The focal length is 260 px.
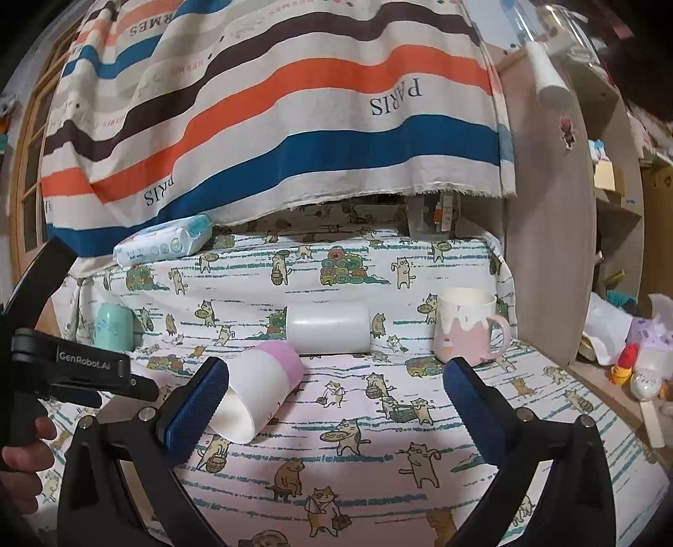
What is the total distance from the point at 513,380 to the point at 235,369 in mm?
323

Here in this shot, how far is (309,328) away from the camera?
33.7cm

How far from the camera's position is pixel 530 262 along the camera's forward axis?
345 millimetres

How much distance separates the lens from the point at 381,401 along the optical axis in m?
0.259

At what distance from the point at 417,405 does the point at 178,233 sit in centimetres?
44.9

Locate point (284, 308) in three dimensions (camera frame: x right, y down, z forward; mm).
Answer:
(-89, 41, 428)

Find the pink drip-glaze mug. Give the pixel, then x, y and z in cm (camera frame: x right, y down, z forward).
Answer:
[467, 328], at (16.1, 5.5, 28.8)

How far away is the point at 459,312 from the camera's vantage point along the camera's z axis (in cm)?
28.9

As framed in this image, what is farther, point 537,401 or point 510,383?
point 510,383

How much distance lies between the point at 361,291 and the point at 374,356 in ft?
0.365

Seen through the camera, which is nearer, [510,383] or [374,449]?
[374,449]

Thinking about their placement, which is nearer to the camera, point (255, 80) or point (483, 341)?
point (483, 341)

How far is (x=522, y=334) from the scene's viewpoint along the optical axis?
0.364 metres

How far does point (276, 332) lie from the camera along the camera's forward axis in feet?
1.443

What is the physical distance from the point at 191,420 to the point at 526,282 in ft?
1.565

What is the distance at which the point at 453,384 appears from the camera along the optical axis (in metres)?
0.096

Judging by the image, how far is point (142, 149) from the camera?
1.242ft

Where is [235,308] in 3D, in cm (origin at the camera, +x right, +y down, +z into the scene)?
(-17.8, 4.3, 42.8)
